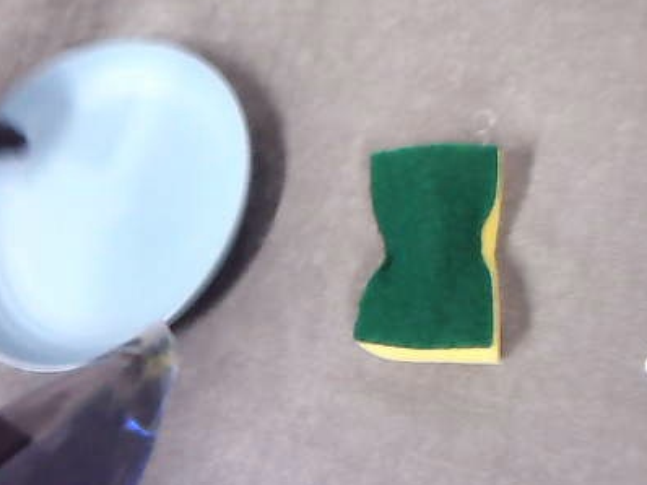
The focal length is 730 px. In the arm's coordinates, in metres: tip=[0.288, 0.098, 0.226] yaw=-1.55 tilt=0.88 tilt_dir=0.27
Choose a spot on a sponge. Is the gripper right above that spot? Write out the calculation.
Sponge: at (431, 251)
Going straight down, the gripper lands at: (551, 484)
Error right in the image ≈ -0.043 m
Error up in the image ≈ 0.099 m
Image right, in the arm's axes = (cos(yaw), sin(yaw)) = (cos(-1.55), sin(-1.55)) = (0.021, -1.000)
Image up, in the arm's axes = (-sin(yaw), cos(yaw)) = (1.000, 0.021)
Move = error right · image right + error up · image up = -0.043 · (0.021, -1.000) + 0.099 · (1.000, 0.021) = (0.098, 0.045) m
Target = tip + move = (0.288, 0.098) + (0.098, 0.045) = (0.386, 0.143) m
Length of the move = √(0.098² + 0.045²) = 0.108 m
Lined up (within 0.02 m)? 0.108 ≥ 0.02, so no
